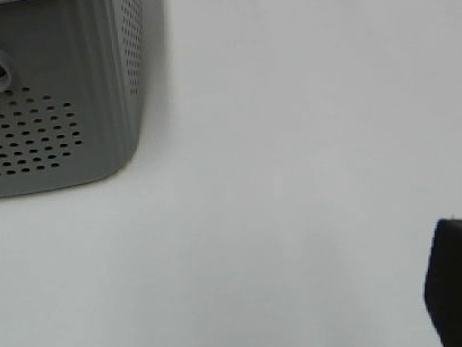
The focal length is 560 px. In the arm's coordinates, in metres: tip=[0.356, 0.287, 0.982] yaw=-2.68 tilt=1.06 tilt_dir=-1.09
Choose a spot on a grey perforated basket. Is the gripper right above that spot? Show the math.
Grey perforated basket: at (19, 123)
Where the gripper would land: below the picture
Offset right in the picture: about -0.122 m
Offset up in the picture: about 0.176 m
Picture right, in the arm's axes = (cos(yaw), sin(yaw)) = (cos(-2.68), sin(-2.68)) = (-0.895, -0.445)
Picture up, in the arm's axes = (-sin(yaw), cos(yaw)) = (0.445, -0.895)
Move = offset right * picture right + offset up * picture up = -0.122 * (-0.895, -0.445) + 0.176 * (0.445, -0.895) = (0.188, -0.103) m
New position = tip + move = (0.356, 0.287) + (0.188, -0.103) = (0.544, 0.184) m
Distance to move = sqrt(0.188^2 + (-0.103)^2) = 0.214 m
Lined up (within 0.02 m)? 0.214 >= 0.02, so no
